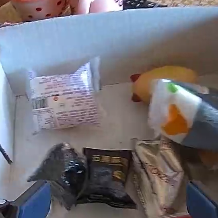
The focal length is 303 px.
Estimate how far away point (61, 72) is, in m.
0.351
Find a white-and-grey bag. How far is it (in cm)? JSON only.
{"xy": [202, 119], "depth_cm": 23.9}
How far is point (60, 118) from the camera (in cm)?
31.6
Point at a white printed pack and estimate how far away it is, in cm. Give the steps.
Pixel: (60, 104)
Edge pixels: (30, 101), (95, 92)
Size in the image = √((95 - 30)² + (101 - 92)²) = 66 px
Real size ≈ 7.0 cm
Distance from the camera = focal length · real size / size in the image = 303 · 7.0 / 66 = 32.1 cm
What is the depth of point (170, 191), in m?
0.270
